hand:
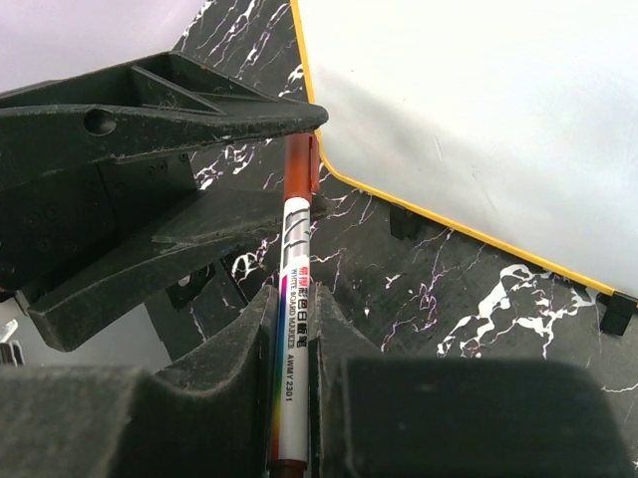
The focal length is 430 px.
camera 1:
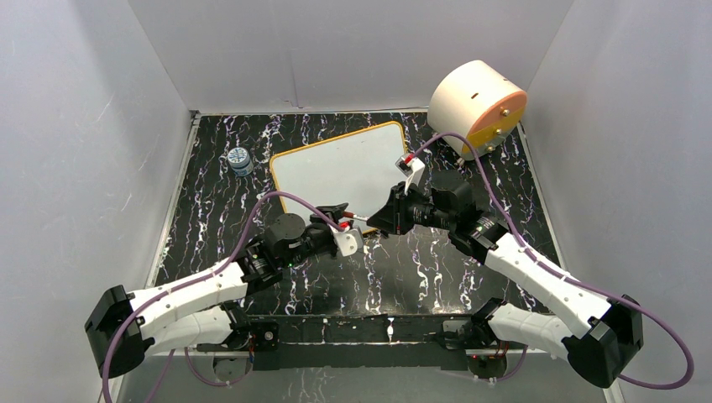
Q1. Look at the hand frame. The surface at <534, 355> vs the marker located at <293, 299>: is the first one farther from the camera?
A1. yes

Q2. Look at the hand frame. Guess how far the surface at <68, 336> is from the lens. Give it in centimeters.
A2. approx. 15.6 cm

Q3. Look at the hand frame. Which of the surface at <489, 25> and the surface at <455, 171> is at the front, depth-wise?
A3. the surface at <489, 25>

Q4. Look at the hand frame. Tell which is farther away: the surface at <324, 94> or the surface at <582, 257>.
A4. the surface at <324, 94>

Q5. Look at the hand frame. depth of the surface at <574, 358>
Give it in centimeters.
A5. approx. 28.6 cm

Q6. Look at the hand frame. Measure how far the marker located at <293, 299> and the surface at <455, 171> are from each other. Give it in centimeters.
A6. approx. 19.3 cm

